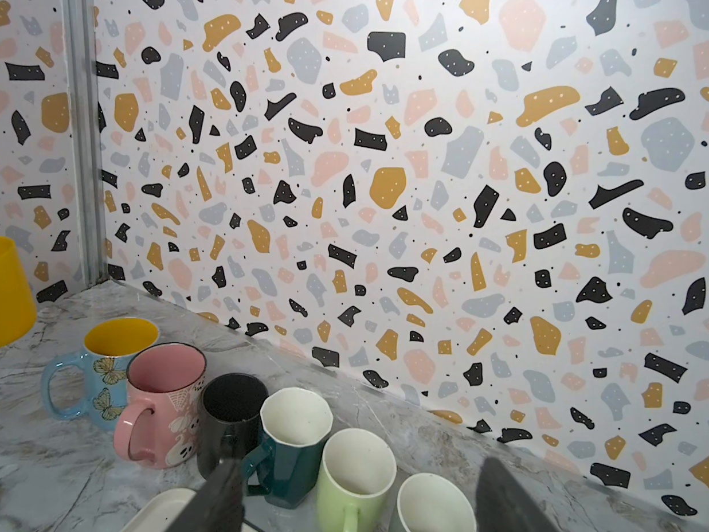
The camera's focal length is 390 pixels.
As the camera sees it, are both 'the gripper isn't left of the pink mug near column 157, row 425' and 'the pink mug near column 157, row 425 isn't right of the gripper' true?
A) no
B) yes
B)
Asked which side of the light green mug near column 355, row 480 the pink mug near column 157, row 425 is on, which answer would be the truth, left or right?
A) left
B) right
A)
